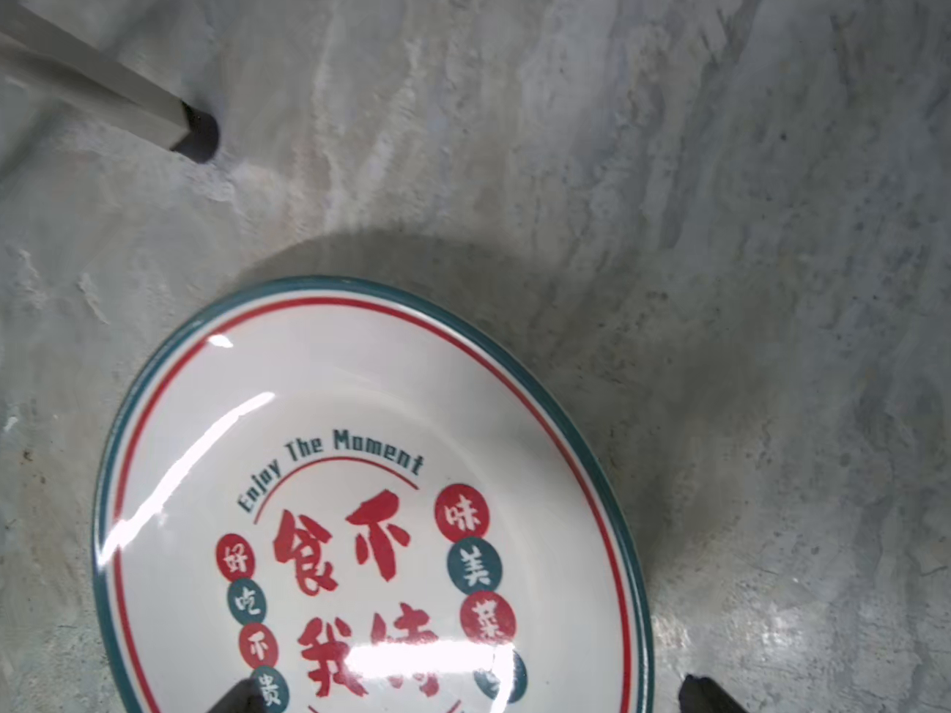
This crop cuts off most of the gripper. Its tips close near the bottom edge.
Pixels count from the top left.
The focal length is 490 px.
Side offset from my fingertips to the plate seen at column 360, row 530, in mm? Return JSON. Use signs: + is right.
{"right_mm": -36}
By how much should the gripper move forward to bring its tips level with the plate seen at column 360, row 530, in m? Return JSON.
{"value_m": 0.073}
